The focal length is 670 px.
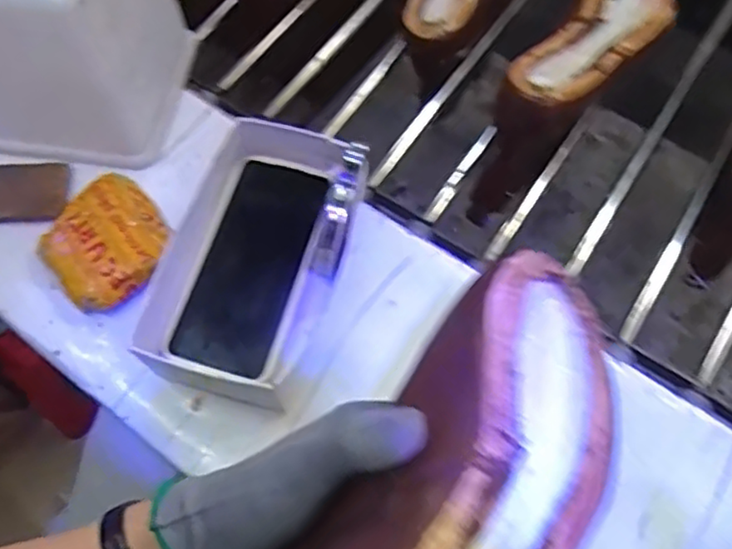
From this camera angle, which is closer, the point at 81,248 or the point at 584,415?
the point at 584,415

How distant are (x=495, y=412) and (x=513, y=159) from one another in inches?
13.74

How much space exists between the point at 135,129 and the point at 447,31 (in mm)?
280

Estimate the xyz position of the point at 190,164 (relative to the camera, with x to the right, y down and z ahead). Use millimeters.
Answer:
(-143, -90, 538)

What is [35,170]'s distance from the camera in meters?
0.514

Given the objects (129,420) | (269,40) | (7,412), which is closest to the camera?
(129,420)

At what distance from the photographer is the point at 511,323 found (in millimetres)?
276

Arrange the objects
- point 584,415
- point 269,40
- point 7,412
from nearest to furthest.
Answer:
point 584,415, point 269,40, point 7,412

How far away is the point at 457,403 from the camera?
0.254 m

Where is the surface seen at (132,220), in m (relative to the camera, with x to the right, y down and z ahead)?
(-0.171, -0.039, 0.483)

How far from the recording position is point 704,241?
0.557m

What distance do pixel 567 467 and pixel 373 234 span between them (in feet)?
0.899

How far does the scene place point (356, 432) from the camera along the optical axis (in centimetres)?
25.0

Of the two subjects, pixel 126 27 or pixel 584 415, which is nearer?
pixel 584 415

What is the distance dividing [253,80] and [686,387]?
0.490 metres

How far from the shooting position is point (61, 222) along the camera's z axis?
0.482 m

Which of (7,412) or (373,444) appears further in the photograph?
(7,412)

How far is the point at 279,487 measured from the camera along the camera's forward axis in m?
0.260

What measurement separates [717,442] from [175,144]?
0.445 m

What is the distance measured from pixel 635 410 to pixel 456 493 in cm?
25.4

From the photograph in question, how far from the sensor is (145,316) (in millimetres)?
420

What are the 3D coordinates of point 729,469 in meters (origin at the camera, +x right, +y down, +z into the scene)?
(0.226, 0.122, 0.426)

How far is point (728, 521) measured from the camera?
0.411 meters
